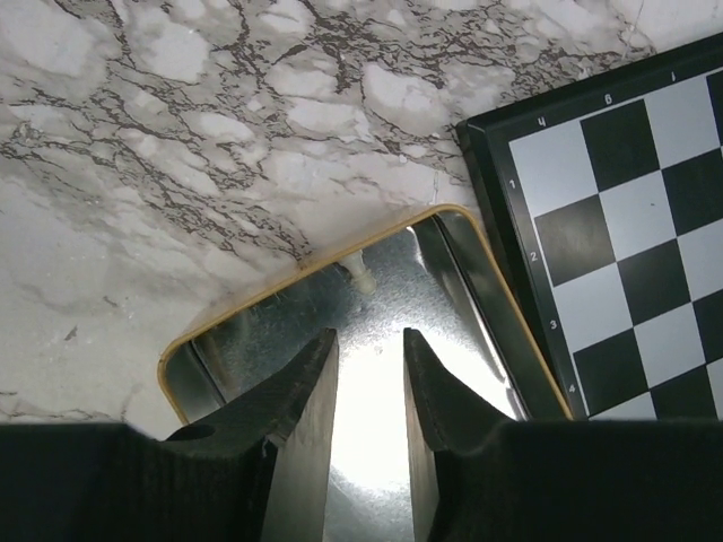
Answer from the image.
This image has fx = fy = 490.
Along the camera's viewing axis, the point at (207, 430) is seven centimetres out.
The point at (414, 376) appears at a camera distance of ten centimetres.
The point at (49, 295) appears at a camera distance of twenty centimetres.
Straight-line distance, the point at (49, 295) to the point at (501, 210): eighteen centimetres.
